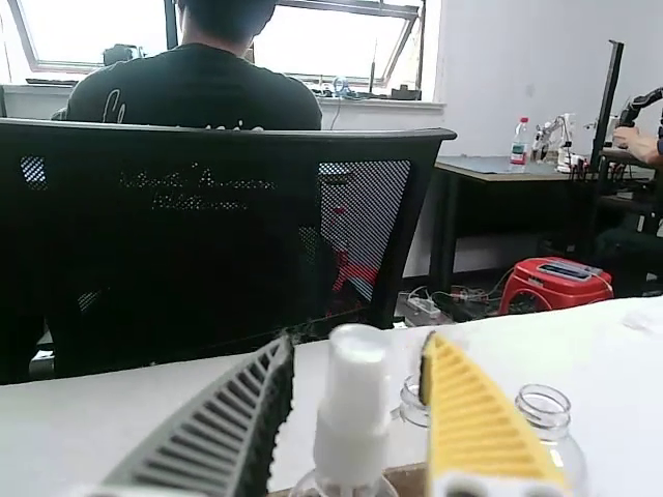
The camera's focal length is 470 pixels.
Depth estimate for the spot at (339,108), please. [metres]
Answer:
2.055
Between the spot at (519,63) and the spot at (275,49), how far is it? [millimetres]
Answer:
1157
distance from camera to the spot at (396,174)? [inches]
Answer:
19.3
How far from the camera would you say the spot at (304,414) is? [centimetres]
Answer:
30.4
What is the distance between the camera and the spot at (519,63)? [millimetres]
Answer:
2218
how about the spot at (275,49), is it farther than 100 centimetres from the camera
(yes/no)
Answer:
Yes.
